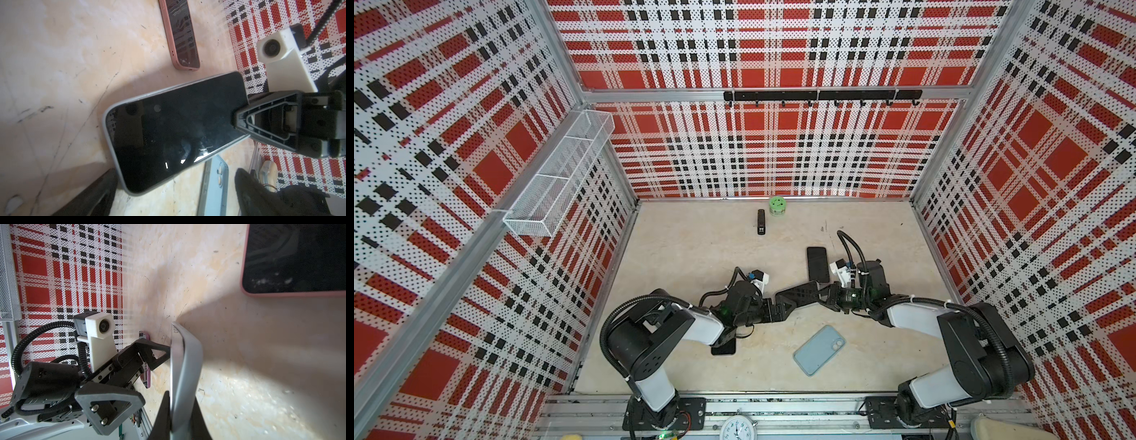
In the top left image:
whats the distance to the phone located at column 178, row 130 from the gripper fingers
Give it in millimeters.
Around 36 mm
